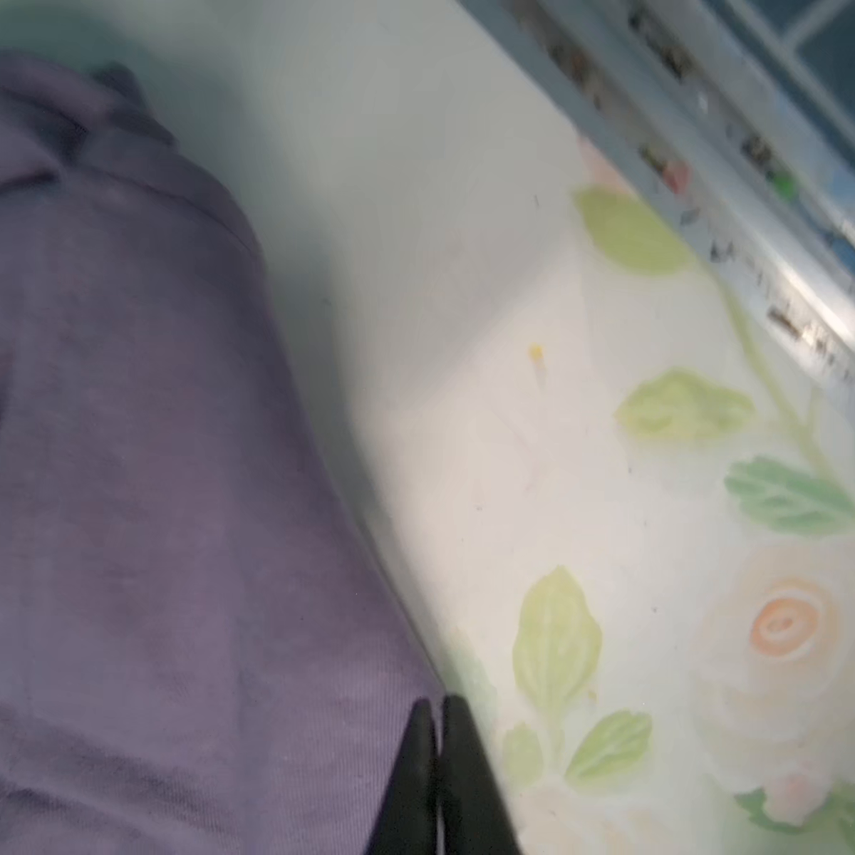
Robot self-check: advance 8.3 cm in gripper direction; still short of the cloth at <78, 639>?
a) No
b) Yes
a) No

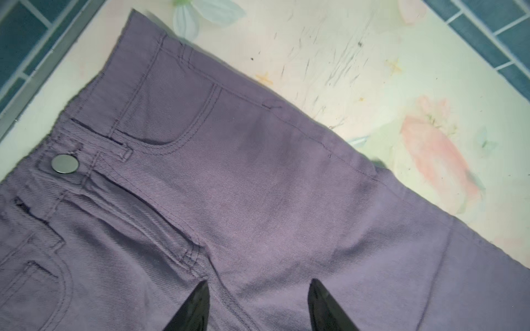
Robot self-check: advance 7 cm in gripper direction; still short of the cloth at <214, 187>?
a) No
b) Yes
b) Yes

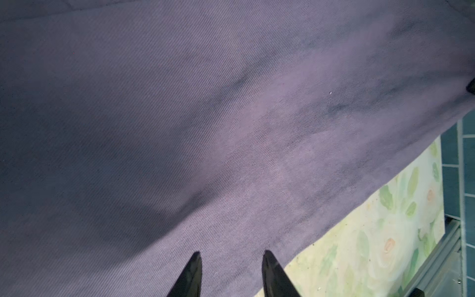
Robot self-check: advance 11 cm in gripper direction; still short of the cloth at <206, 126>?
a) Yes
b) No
b) No

